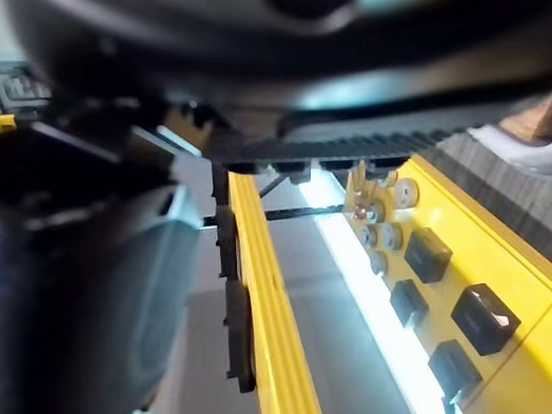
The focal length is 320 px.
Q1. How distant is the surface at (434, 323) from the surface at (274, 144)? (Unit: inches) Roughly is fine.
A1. 36 in or so.

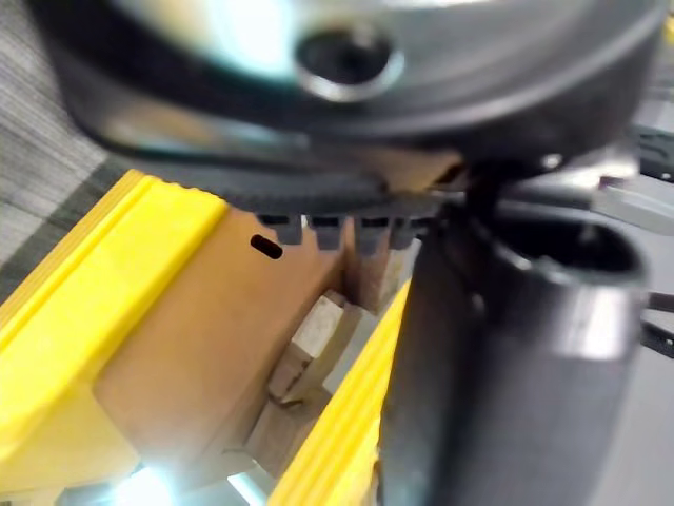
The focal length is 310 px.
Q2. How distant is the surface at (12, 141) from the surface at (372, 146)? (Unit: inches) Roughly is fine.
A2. 31 in or so.

